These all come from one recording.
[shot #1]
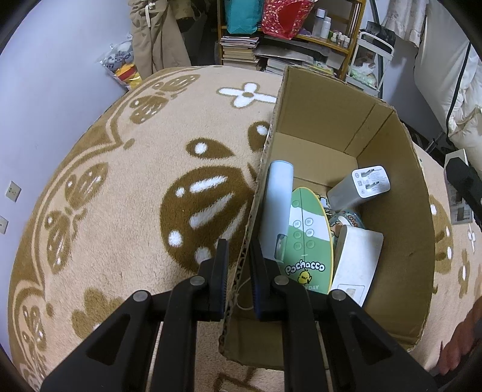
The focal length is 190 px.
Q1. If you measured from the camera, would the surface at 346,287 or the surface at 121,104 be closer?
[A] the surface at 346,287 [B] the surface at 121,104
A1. A

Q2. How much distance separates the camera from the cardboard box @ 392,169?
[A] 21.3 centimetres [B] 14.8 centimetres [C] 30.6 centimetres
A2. B

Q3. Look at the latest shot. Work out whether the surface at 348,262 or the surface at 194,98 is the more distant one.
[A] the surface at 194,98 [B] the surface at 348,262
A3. A

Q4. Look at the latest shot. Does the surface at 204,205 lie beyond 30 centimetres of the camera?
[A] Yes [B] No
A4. B

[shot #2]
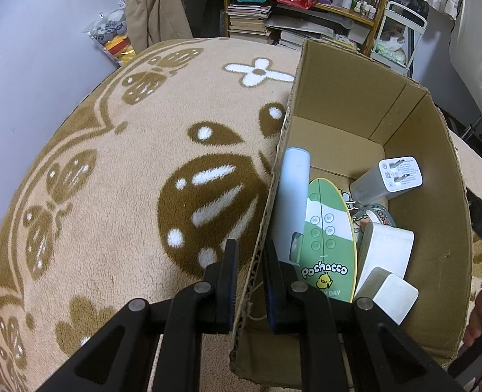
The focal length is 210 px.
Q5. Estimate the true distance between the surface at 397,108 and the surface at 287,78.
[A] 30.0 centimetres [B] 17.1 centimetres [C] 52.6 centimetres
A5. B

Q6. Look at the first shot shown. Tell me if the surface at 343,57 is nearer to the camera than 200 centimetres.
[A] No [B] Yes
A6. B

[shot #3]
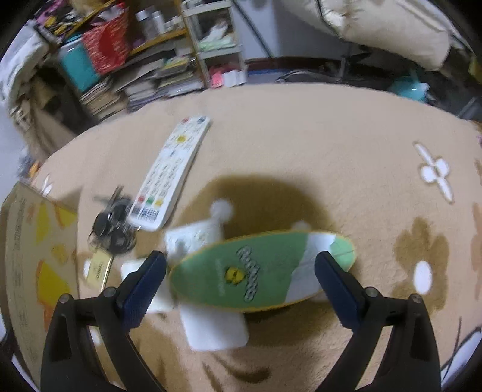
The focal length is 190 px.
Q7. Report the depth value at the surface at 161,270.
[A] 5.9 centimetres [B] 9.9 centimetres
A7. B

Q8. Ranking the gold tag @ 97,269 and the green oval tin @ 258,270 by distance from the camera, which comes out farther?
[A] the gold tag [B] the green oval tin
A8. A

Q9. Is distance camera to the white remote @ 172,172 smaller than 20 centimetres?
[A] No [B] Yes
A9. B

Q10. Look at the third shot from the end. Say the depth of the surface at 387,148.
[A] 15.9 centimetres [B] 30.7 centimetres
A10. A

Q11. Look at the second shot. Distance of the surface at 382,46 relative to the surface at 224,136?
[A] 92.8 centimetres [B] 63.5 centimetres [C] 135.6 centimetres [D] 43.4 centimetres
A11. A

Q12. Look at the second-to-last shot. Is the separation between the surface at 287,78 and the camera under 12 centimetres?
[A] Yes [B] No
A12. B

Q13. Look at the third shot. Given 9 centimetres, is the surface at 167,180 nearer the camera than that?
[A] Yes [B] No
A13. B

